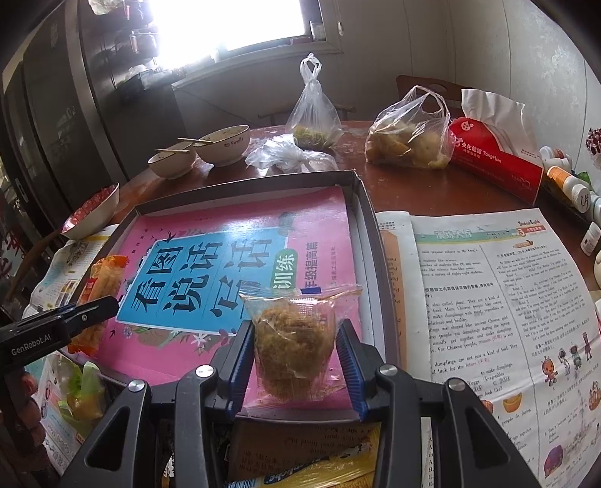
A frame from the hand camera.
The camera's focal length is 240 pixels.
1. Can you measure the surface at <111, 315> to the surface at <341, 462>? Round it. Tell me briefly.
Straight line: 20 cm.
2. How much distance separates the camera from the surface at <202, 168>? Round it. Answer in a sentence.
It's 45 cm away.
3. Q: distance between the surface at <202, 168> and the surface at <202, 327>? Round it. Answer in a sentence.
I'd say 39 cm.
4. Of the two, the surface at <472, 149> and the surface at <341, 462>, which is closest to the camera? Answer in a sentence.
I'd say the surface at <341, 462>.
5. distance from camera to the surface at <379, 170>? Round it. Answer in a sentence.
That's 32 cm.
